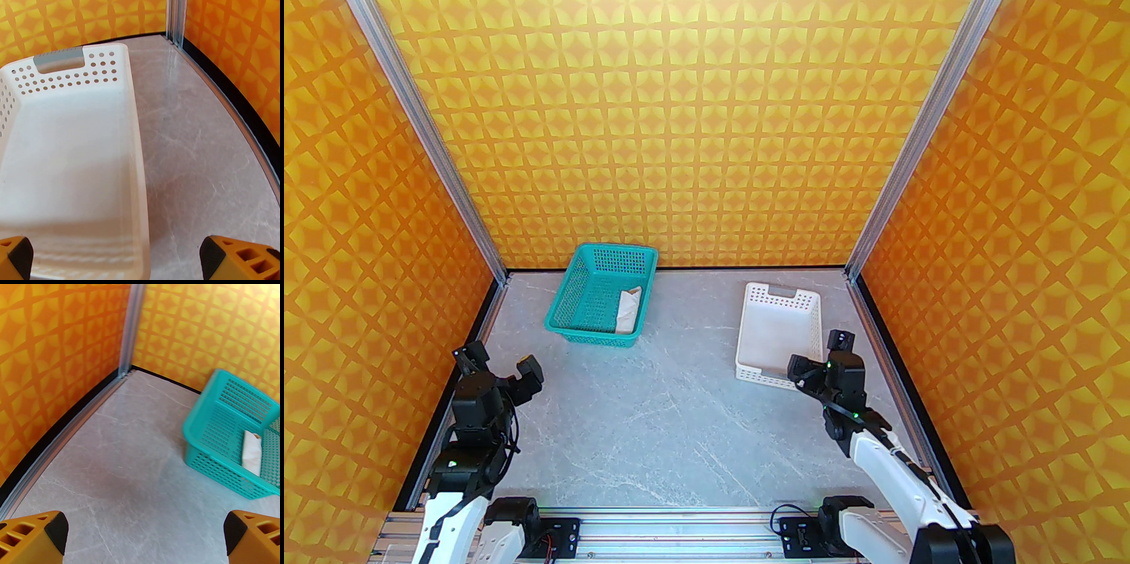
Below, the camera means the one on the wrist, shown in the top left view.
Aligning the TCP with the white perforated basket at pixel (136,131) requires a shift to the right.
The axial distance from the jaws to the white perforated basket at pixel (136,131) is 0.097 metres.
